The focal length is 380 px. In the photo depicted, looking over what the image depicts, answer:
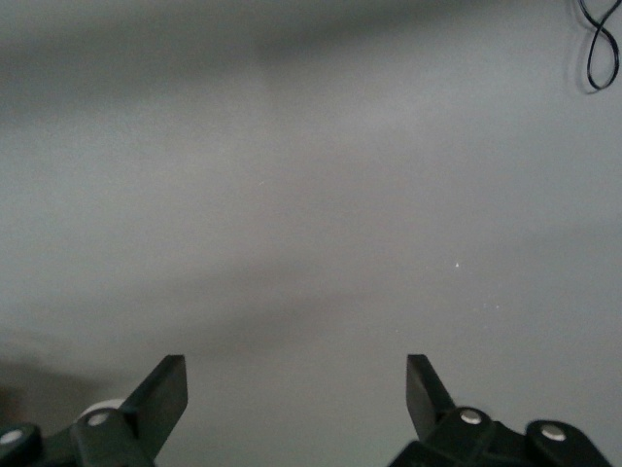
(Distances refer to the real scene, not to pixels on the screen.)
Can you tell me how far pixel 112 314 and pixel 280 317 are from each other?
0.244 m

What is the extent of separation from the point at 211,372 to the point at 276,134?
0.357 m

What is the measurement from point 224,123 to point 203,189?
0.295ft

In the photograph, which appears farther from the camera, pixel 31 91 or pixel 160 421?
pixel 31 91

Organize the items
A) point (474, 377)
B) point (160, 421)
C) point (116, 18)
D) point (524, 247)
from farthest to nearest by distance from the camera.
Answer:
point (474, 377)
point (524, 247)
point (116, 18)
point (160, 421)

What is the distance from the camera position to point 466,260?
0.514 m

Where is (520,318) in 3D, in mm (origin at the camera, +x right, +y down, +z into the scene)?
(294, 119, 531)

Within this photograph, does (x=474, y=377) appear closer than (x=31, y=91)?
No

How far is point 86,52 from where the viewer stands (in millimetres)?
464

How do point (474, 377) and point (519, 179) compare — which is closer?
point (519, 179)

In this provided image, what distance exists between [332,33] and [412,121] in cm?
14.5

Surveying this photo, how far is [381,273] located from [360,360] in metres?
0.136

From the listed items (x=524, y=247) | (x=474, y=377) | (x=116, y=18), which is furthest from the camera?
(x=474, y=377)

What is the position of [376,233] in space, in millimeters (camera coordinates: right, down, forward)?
(85, -1, 508)

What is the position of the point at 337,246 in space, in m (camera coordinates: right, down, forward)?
(0.033, 0.016, 0.512)

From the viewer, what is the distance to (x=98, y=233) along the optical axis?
0.514m

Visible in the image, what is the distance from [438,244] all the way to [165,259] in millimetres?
376

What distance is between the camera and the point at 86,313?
54.1 cm

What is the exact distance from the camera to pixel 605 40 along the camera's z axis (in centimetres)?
45.1

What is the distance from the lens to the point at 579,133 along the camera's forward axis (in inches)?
18.71

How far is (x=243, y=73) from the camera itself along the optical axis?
466 millimetres

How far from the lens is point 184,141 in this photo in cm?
48.6

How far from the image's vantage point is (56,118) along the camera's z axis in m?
0.482
